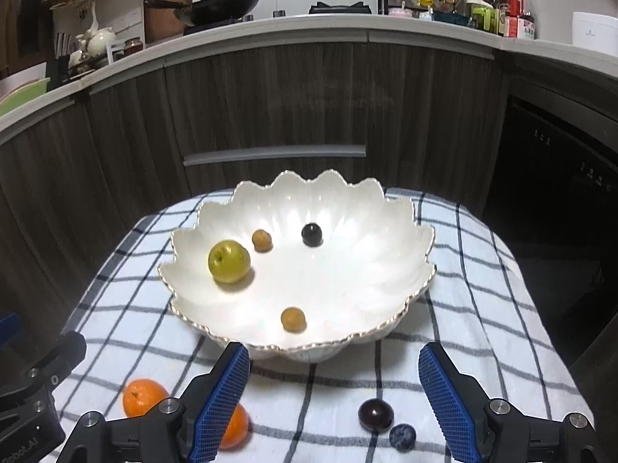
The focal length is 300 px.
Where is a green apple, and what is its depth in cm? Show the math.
Location: (228, 257)
Edge pixels: (229, 239), (229, 283)
Apparent size = 283 - 239 = 44 px
Physical size ≈ 4.7 cm
Depth = focal length * physical size / apparent size = 300 * 4.7 / 44 = 32.0 cm
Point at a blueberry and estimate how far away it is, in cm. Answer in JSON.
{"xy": [403, 434], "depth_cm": 19.4}
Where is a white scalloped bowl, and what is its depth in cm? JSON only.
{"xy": [354, 286], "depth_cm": 32.8}
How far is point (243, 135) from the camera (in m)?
0.802
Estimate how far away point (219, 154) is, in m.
0.842
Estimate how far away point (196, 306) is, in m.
0.274
